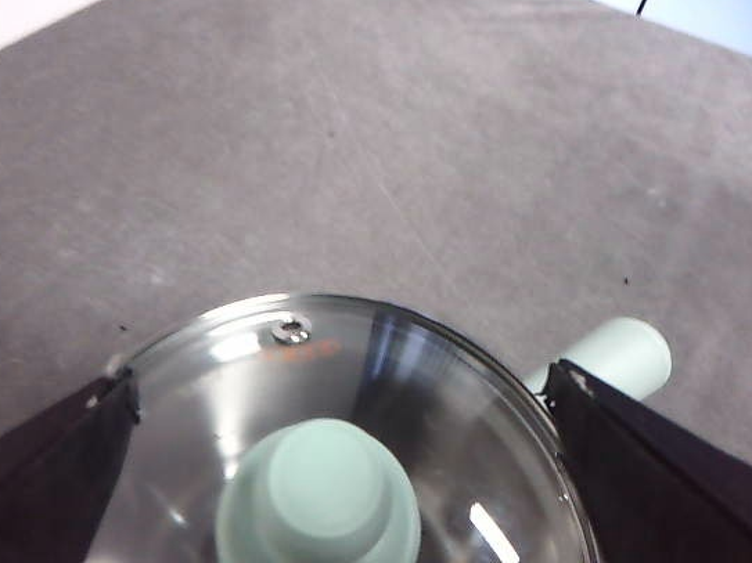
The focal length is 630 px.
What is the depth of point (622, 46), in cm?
63.2
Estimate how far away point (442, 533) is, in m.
0.184
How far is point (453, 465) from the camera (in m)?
0.193
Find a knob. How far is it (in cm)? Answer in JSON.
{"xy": [317, 497], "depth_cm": 13.4}
